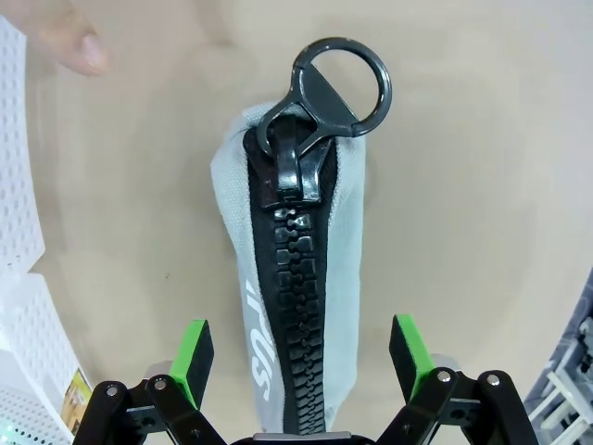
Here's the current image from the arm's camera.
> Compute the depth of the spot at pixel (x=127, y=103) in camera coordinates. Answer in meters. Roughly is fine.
The spot at pixel (x=127, y=103) sits about 0.18 meters away.
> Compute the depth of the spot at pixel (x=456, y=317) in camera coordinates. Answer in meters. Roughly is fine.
The spot at pixel (x=456, y=317) sits about 0.24 meters away.
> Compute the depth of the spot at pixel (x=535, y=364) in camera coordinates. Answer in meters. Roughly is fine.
The spot at pixel (x=535, y=364) sits about 0.28 meters away.
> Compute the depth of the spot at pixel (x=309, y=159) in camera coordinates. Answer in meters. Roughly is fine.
The spot at pixel (x=309, y=159) sits about 0.12 meters away.
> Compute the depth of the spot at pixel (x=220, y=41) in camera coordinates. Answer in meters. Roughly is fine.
The spot at pixel (x=220, y=41) sits about 0.17 meters away.
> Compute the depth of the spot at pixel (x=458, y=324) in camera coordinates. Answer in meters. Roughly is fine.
The spot at pixel (x=458, y=324) sits about 0.25 meters away.
